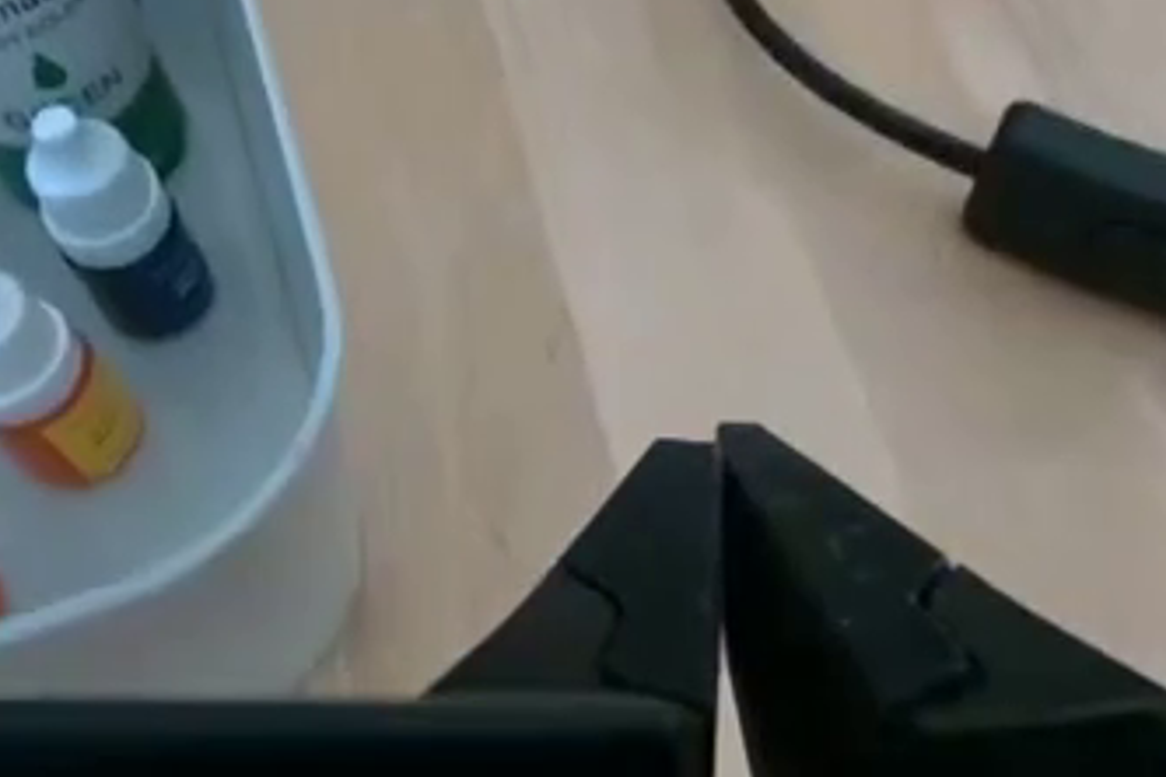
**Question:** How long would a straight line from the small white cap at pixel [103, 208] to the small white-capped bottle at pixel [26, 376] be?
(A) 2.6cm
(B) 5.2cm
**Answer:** A

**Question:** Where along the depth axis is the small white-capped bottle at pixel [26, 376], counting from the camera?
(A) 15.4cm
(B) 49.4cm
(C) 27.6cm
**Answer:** A

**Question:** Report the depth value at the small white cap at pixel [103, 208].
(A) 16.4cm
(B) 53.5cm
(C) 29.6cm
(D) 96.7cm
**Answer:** A

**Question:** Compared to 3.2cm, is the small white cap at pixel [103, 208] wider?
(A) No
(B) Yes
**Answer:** A

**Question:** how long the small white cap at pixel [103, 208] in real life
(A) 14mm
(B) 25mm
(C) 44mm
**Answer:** B

